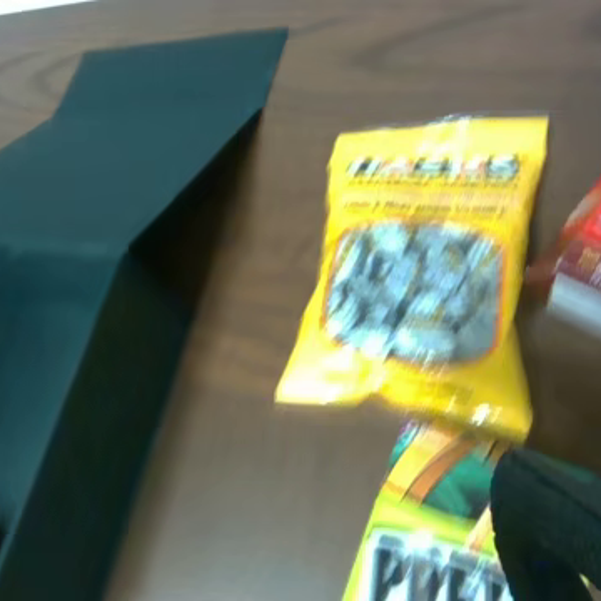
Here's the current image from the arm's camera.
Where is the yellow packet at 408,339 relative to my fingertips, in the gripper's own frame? Right 7.9cm; down 4.6cm; forward 14.2cm
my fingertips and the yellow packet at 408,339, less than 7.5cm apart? No
